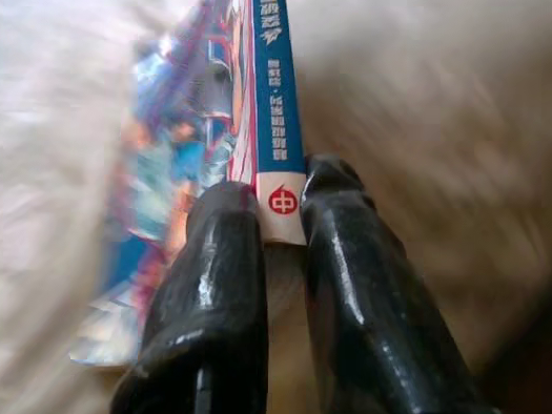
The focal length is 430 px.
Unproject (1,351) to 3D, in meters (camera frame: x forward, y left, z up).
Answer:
(0.182, 0.119, -0.063)

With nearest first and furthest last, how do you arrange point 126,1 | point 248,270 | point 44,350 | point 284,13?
point 248,270, point 284,13, point 44,350, point 126,1

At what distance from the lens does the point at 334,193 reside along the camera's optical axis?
0.080m

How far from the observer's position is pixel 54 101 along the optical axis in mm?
324

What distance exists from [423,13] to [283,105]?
188 mm

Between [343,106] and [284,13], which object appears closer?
[284,13]

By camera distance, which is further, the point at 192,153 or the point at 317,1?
the point at 317,1

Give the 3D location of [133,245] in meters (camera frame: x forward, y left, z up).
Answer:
(0.199, 0.068, -0.018)

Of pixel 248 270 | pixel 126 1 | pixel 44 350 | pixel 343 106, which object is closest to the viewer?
pixel 248 270

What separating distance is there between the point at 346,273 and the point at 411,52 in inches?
7.84

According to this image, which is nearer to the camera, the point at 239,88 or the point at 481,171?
the point at 239,88

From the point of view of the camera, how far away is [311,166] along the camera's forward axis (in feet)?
0.290

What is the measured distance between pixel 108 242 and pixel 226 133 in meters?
0.102

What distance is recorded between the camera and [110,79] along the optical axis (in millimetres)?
314

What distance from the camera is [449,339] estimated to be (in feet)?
0.204

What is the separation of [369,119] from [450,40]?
0.219 ft

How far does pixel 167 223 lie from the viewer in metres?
0.188

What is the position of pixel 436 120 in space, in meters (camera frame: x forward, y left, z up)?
(0.203, -0.078, 0.042)

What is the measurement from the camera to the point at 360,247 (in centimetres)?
6.5

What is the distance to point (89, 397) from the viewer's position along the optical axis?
0.167m

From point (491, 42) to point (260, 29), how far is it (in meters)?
0.161

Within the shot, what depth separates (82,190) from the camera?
24.3cm
